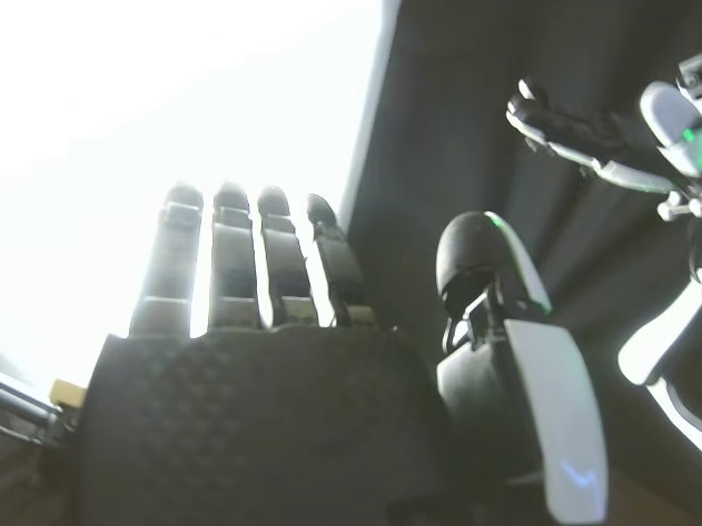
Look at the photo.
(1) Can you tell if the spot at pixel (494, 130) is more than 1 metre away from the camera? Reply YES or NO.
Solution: NO
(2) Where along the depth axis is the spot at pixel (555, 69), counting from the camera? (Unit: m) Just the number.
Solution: 0.555
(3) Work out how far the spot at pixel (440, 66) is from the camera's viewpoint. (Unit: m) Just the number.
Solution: 0.590
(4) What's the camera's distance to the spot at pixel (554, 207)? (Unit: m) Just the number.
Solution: 0.629
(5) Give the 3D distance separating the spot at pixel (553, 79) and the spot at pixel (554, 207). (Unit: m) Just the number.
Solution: 0.210
